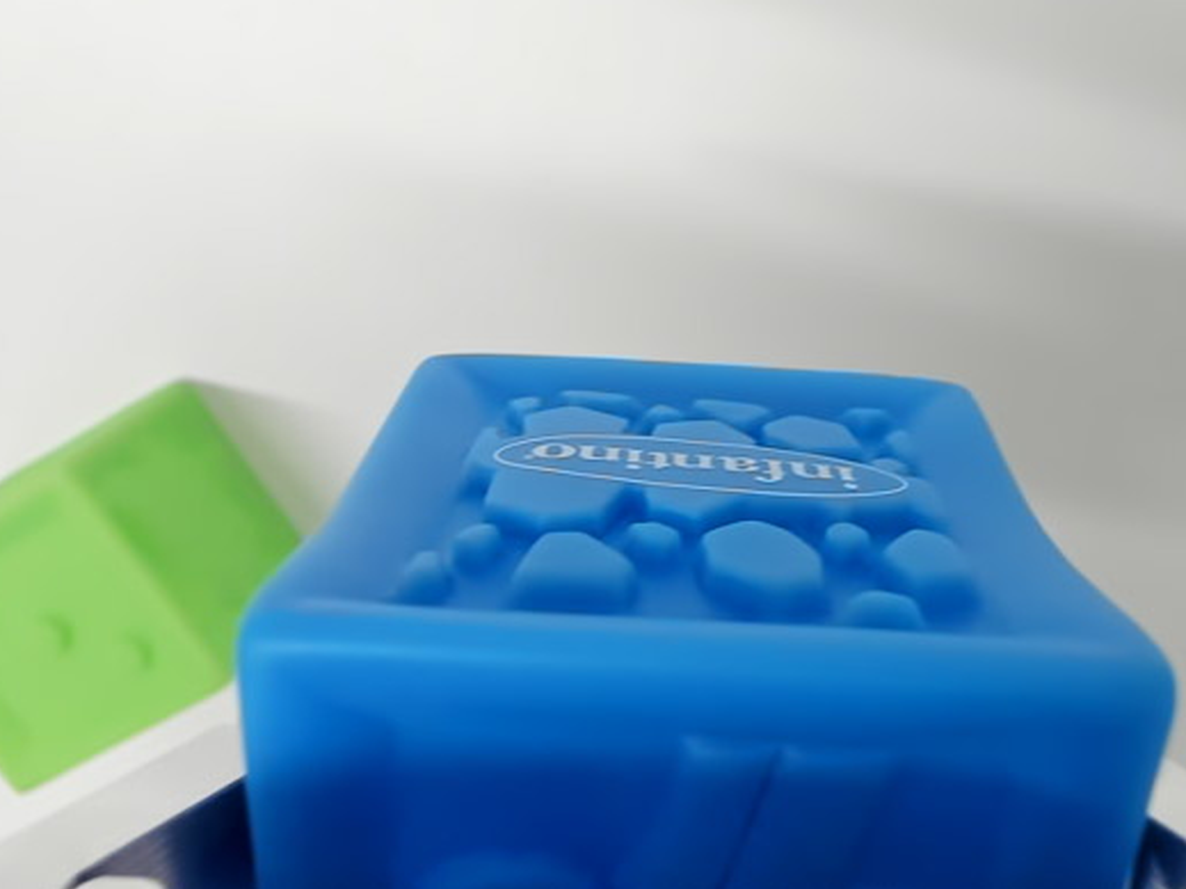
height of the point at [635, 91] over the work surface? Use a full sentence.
Relative to the work surface, the height of the point at [635, 91] is 0.0 centimeters.
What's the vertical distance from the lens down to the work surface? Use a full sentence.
The lens's height over the work surface is 25.4 centimeters.
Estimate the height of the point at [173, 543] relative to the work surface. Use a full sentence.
Relative to the work surface, the height of the point at [173, 543] is 3.9 centimeters.
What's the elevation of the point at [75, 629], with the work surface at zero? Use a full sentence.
Relative to the work surface, the height of the point at [75, 629] is 5.1 centimeters.
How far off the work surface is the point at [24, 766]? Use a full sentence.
The point at [24, 766] is 5.1 centimeters above the work surface.
